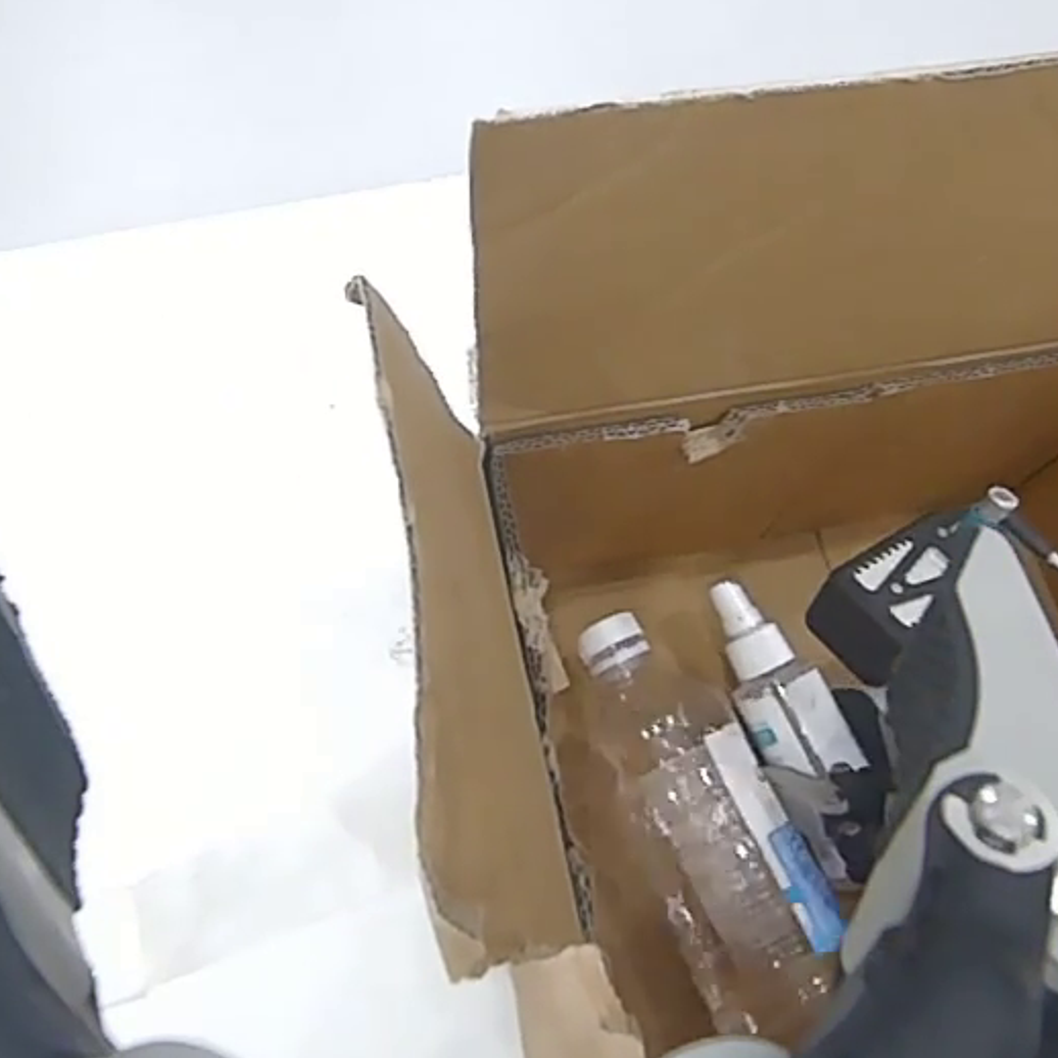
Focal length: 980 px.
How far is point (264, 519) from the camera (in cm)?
50.1
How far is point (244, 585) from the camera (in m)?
0.487
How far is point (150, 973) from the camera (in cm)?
41.5
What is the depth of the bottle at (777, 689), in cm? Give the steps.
Actual size ≈ 10.7 cm
Endpoints: (721, 580), (841, 812)
Apparent size = sqrt((841 - 721)^2 + (812 - 580)^2) = 261 px
Distance from the camera = focal length * actual size / apparent size = 980 * 10.7 / 261 = 40.2 cm
